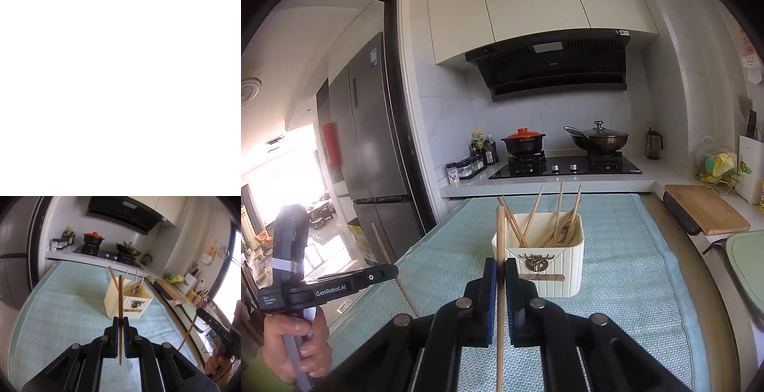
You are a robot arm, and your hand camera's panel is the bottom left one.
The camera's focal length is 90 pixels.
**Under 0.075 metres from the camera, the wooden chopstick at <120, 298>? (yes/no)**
No.

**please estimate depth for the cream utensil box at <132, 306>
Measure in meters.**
0.341

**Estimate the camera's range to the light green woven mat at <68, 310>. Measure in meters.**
0.318

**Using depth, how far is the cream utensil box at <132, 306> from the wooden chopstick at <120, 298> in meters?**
0.206

